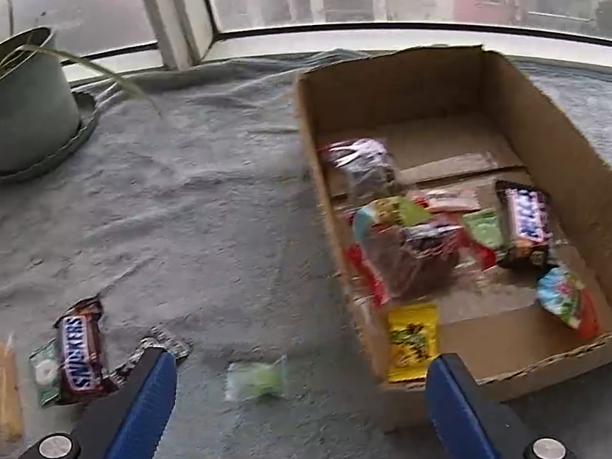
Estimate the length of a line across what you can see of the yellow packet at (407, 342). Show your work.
Actual size: about 2.6 cm
Endpoints: (389, 342), (438, 342)
Apparent size = 438 - 389 = 49 px
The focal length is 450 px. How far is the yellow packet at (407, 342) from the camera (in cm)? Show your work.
Depth = focal length * actual size / apparent size = 450 * 2.6 / 49 = 23.9 cm
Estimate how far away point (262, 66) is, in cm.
45.2
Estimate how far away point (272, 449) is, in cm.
21.4
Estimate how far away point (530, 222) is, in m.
0.248
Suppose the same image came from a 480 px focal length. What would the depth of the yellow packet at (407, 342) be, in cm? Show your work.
Depth = focal length * actual size / apparent size = 480 * 2.6 / 49 = 25.5 cm
